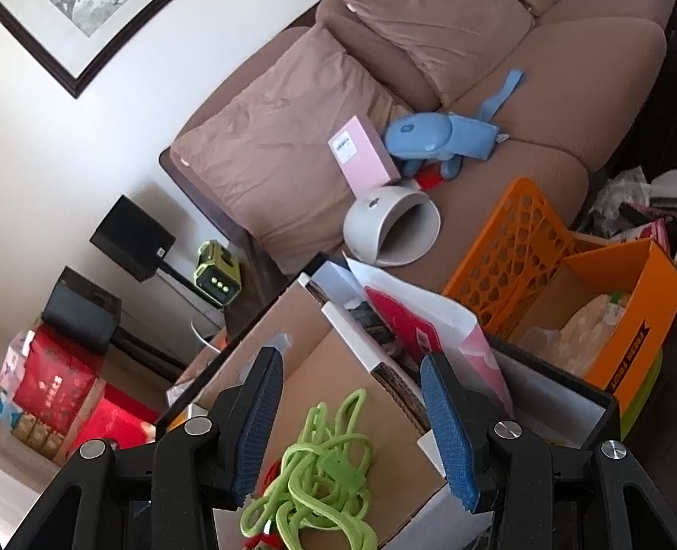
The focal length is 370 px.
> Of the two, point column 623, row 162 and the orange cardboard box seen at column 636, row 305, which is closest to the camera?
orange cardboard box seen at column 636, row 305
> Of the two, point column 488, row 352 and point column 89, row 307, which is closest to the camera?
point column 488, row 352
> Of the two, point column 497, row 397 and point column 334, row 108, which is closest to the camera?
point column 497, row 397
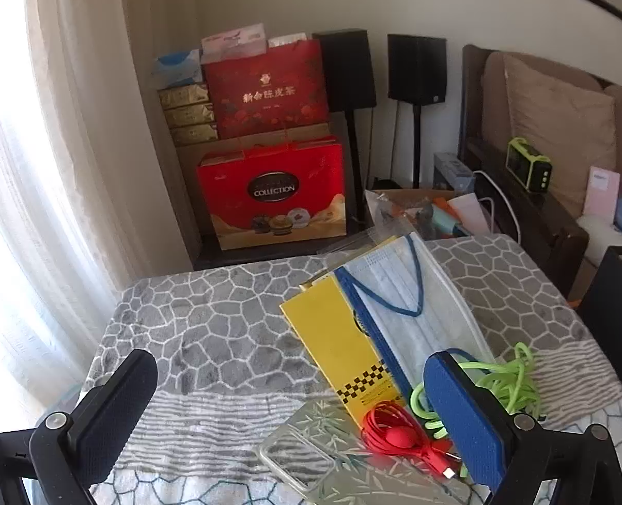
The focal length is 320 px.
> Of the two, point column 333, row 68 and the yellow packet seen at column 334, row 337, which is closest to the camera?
yellow packet seen at column 334, row 337
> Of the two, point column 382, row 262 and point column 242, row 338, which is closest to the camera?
point column 382, row 262
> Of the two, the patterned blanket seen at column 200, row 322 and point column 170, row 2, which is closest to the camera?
patterned blanket seen at column 200, row 322
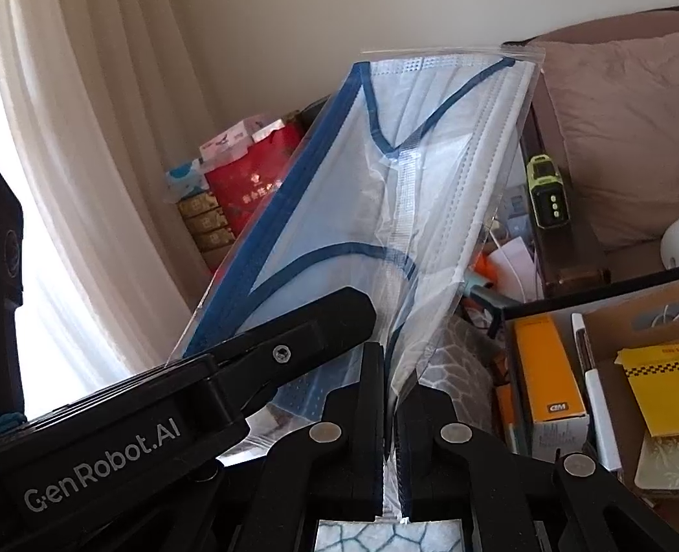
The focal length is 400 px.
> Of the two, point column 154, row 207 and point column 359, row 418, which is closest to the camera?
point column 359, row 418
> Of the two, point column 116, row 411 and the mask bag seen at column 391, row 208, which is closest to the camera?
point column 116, row 411
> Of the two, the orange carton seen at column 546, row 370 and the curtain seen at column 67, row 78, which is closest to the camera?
orange carton
